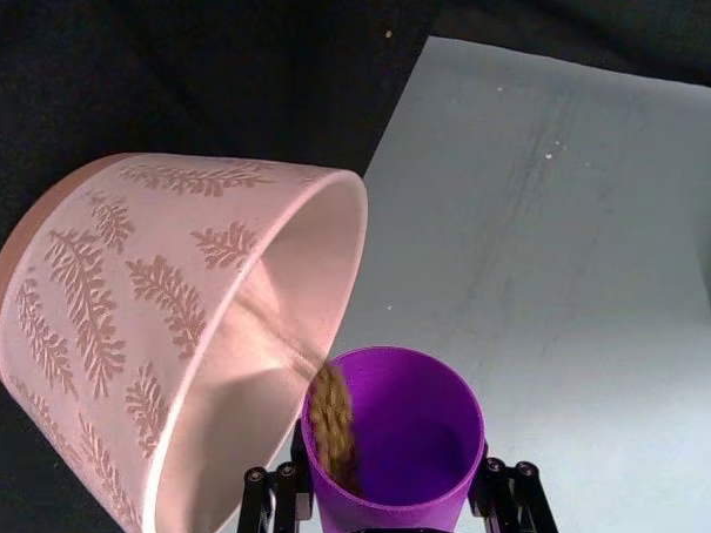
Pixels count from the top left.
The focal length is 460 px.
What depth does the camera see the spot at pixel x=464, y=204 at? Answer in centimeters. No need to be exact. Approximately 74 cm.
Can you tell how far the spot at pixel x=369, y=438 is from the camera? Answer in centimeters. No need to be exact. 17 cm from the camera.
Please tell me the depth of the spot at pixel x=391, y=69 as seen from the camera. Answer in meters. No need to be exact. 0.40 m or so.
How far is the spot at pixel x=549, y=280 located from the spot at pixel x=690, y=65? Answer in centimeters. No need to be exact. Just about 36 cm.
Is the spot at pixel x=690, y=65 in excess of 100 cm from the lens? no
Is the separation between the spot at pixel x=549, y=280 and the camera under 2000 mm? yes
